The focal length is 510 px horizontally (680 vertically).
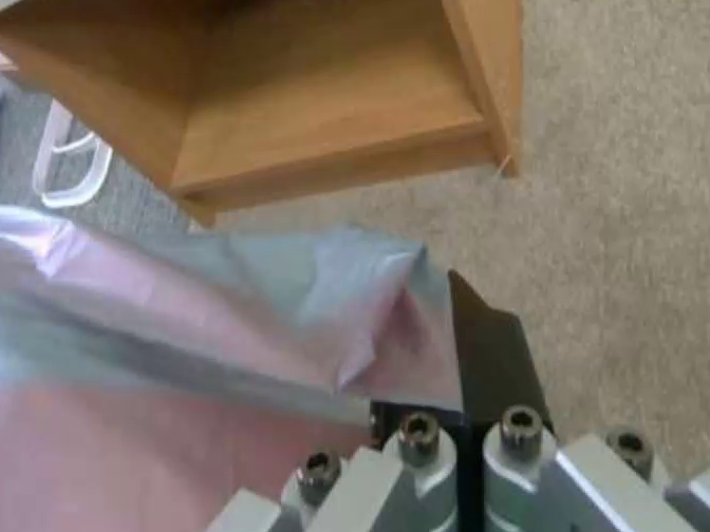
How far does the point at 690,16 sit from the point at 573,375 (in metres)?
0.277

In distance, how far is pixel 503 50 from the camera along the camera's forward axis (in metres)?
0.454

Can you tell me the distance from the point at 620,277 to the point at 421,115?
204 millimetres

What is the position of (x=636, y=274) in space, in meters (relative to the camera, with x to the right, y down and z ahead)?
(0.230, 0.006, 0.398)

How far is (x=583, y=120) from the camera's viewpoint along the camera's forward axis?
461 mm

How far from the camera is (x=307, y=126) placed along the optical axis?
0.533 m

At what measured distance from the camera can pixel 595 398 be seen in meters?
0.383

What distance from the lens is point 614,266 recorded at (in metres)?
0.409

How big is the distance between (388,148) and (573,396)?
23.4cm

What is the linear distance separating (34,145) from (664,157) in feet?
3.148

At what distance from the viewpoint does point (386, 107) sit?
1.607 feet

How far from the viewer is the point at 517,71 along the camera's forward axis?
491mm

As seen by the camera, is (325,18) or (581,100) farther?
(325,18)

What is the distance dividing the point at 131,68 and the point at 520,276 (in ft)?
1.447

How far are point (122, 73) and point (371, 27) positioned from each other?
0.872 ft

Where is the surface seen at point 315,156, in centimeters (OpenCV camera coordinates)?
(-3.8, -8.2, 51.7)

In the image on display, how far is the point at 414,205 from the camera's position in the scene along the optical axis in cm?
52.1

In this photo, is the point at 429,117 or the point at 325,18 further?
the point at 325,18

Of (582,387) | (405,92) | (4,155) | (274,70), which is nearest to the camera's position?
(582,387)

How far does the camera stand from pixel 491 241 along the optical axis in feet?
1.546

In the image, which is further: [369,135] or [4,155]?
[4,155]

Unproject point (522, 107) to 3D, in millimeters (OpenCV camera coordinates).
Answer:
(168, -120, 498)

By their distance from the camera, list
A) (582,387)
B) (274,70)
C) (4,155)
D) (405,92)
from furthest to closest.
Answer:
(4,155), (274,70), (405,92), (582,387)
